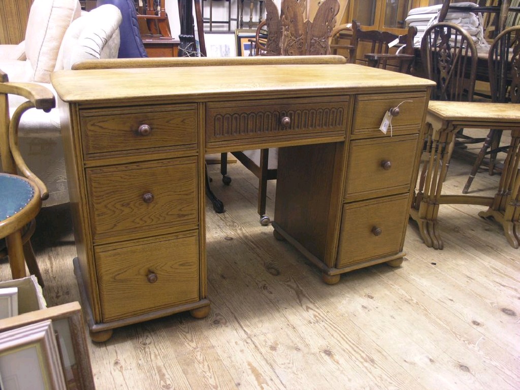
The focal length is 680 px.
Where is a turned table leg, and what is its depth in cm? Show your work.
Pixel: (432, 185)
Edges: (425, 244), (443, 122)
Size in pixels = √((443 − 425)² + (244 − 122)²) = 123 px
Real size ≈ 50.5 cm
Depth = focal length × real size / size in pixels = 680 × 50.5 / 123 = 279.2 cm
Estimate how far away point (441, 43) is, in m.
3.489
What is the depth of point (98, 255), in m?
1.987
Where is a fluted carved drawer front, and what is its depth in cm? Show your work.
Pixel: (275, 119)
Edges: (206, 123), (347, 115)
Size in pixels = √((347 − 206)² + (123 − 115)²) = 141 px
Real size ≈ 42.8 cm
Depth = focal length × real size / size in pixels = 680 × 42.8 / 141 = 206.4 cm
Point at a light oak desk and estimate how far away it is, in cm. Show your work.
Pixel: (229, 115)
Edges: (72, 203), (418, 135)
Size in pixels = √((418 − 72)² + (203 − 135)²) = 353 px
Real size ≈ 107.2 cm
Depth = focal length × real size / size in pixels = 680 × 107.2 / 353 = 206.5 cm
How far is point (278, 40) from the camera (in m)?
3.154
